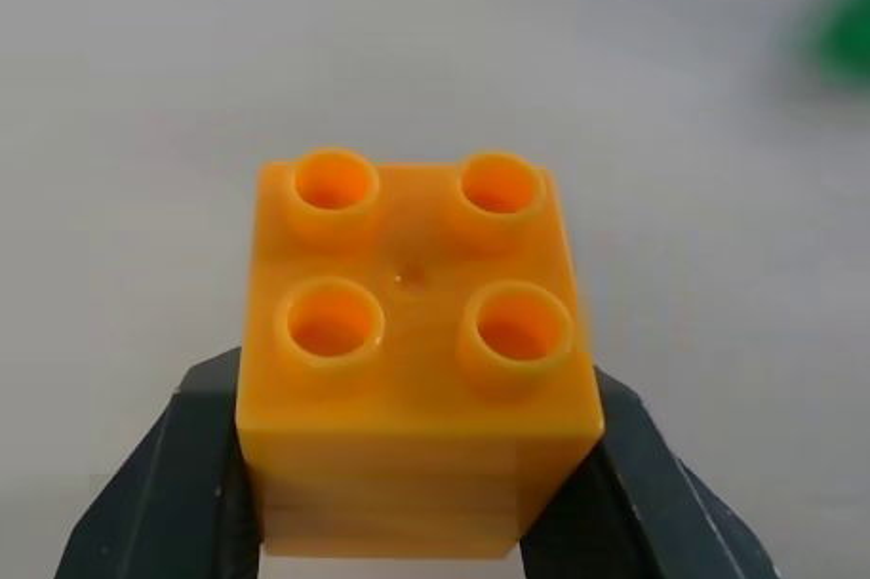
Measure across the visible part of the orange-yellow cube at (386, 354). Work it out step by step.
Physical size: about 3.3 cm
Endpoints: (243, 352), (589, 357)
Apparent size = sqrt((589 - 243)^2 + (357 - 352)^2) = 346 px
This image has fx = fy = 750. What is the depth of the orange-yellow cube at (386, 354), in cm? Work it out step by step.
Depth = focal length * physical size / apparent size = 750 * 3.3 / 346 = 7.2 cm
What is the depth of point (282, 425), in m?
0.067
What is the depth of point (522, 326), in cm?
7.2
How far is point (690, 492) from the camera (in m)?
0.065
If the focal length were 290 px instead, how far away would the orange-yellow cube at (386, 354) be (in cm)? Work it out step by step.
Depth = focal length * physical size / apparent size = 290 * 3.3 / 346 = 2.8 cm
